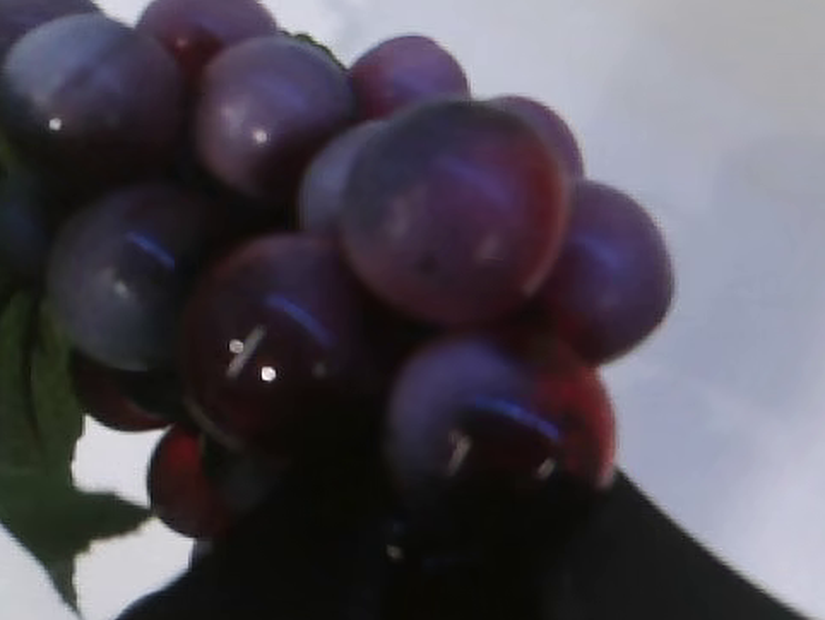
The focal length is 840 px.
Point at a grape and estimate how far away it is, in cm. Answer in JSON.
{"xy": [457, 194], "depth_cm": 7.7}
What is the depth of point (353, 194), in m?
0.08
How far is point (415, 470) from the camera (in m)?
0.08
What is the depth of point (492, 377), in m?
0.08
